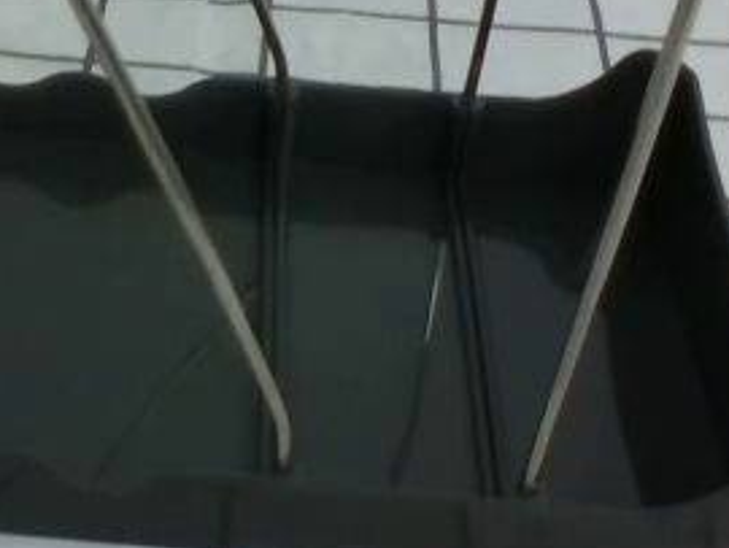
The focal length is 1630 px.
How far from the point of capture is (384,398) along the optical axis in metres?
0.35

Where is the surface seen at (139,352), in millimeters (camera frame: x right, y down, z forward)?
(-49, 17, 352)

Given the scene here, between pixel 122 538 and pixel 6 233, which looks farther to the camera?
pixel 6 233

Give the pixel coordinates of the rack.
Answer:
(271, 462)

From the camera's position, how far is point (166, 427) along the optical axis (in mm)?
335

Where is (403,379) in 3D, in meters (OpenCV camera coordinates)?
(0.009, 0.023, 0.357)

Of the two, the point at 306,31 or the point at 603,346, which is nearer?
the point at 603,346

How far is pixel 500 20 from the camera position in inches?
19.20

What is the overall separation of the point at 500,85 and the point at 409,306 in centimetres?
10.6

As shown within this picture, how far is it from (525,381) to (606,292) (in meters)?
0.04

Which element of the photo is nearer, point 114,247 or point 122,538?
point 122,538

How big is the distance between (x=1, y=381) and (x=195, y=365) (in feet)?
0.14

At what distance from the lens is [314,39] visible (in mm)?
466

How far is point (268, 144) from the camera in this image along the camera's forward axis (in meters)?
0.41

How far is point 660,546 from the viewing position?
0.31 m

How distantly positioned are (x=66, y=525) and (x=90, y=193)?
11.5cm

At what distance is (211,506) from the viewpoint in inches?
11.76

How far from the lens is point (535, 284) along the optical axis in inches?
15.34
